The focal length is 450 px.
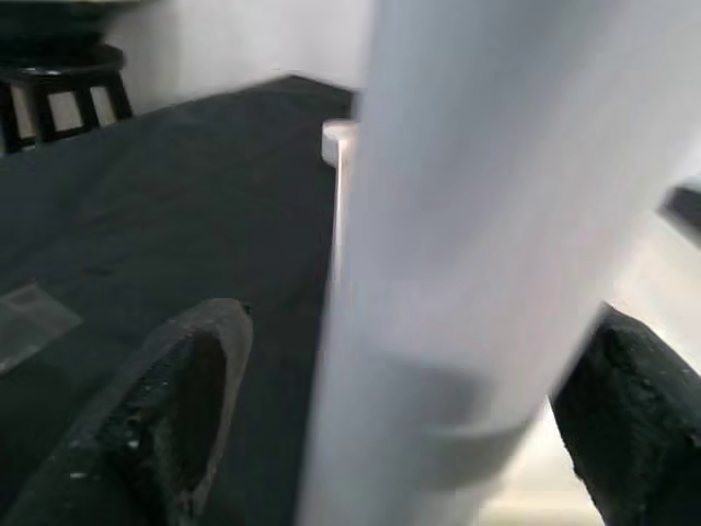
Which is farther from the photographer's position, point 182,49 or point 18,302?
point 182,49

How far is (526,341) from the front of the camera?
0.204 ft

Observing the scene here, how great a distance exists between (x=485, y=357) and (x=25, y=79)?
106.6 centimetres

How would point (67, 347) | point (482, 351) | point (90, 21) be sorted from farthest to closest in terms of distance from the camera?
point (90, 21)
point (67, 347)
point (482, 351)

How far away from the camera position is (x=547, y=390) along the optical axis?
7.2 cm

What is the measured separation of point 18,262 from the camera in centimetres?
30.3

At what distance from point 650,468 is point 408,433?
35mm

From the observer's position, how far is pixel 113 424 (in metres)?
0.06

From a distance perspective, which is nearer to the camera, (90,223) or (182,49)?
(90,223)

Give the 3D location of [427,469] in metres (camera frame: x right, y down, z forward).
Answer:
(0.013, 0.034, 0.073)

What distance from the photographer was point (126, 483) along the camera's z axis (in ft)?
0.20

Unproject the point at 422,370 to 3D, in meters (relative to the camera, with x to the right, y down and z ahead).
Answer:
(0.010, 0.016, 0.065)

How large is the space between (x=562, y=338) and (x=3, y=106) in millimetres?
1175

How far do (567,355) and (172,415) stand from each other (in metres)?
0.06

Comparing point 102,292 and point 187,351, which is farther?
point 102,292

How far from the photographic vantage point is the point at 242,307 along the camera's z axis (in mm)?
101

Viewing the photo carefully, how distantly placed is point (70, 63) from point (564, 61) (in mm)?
1072

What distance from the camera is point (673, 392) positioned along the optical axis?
63mm

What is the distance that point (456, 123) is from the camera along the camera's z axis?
4.9 cm

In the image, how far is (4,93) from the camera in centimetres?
90.6

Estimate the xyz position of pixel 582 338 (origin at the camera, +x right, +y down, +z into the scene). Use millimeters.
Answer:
(36, 12, 69)

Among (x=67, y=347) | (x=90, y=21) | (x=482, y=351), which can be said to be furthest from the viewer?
(x=90, y=21)

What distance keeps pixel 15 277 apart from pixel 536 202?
0.34 m
